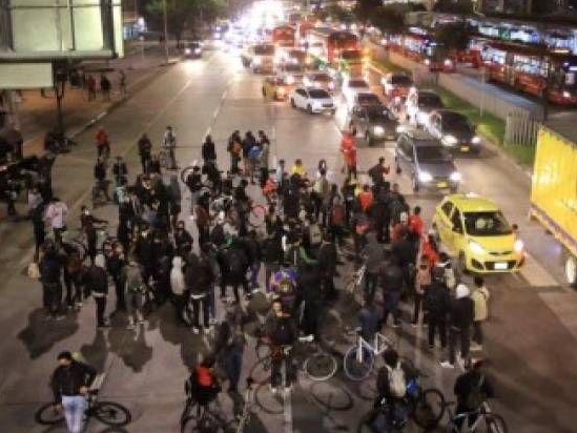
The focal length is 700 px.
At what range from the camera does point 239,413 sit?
32.8ft

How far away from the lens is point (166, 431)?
33.5 feet

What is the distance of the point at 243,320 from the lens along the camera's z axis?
42.2ft

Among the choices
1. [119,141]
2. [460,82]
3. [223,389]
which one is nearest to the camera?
[223,389]

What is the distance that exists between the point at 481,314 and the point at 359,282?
3.37 meters

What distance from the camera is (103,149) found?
24659 millimetres

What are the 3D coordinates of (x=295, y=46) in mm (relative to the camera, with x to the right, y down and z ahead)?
(708, -15806, 65451)

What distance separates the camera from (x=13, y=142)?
23.4m

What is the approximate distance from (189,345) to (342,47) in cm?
4249

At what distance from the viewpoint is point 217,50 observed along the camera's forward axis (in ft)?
260

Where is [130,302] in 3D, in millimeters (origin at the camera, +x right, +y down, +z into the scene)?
(-3024, 1649, 13997)

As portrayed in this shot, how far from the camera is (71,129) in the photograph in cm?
3416

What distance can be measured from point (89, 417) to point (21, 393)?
1630mm

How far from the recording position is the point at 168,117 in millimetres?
36715

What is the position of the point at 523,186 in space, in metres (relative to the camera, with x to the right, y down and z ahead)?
(7.88, -1.00, 22.99)

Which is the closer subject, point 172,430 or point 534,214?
point 172,430

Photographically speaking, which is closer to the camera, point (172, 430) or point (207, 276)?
point (172, 430)

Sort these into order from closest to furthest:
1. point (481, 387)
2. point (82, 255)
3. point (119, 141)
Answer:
point (481, 387)
point (82, 255)
point (119, 141)

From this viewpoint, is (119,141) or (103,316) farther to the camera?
(119,141)

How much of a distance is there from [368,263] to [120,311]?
192 inches

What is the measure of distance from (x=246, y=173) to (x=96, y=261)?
1043 centimetres

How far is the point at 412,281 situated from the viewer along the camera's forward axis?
13739 millimetres

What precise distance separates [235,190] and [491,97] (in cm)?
2224
